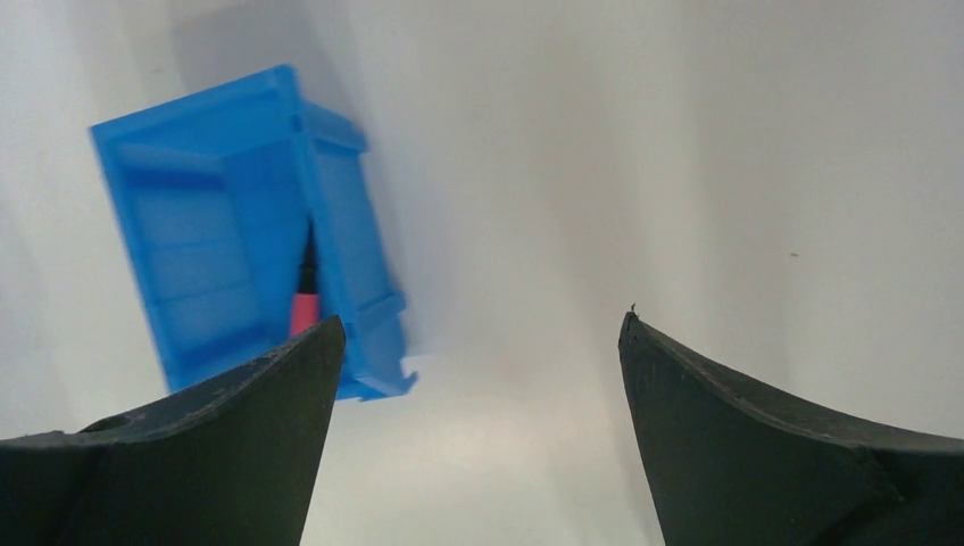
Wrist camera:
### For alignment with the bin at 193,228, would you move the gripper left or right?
Left.

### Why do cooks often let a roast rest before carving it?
Resting helps the meat keep its juices when it is cut.

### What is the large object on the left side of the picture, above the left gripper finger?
A plastic storage bin

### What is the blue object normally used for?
Storing small items

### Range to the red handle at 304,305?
16.5 inches.

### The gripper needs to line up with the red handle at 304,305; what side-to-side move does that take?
6.1 inches to the left.

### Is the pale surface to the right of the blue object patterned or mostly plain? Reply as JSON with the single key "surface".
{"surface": "mostly plain"}

